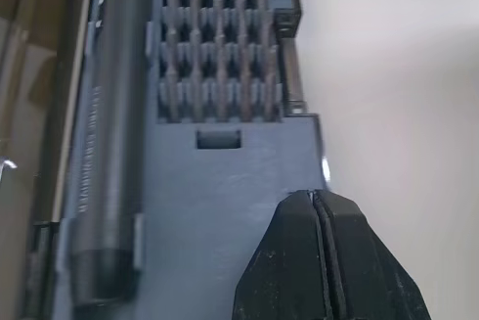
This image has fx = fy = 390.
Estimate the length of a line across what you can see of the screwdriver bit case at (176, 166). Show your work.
Actual size ≈ 7.1 cm
Endpoints: (71, 151), (324, 187)
Size in pixels = √((324 − 71)² + (187 − 151)²) = 256 px
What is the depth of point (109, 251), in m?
0.093
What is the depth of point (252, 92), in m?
0.123
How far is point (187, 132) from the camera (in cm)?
11.7
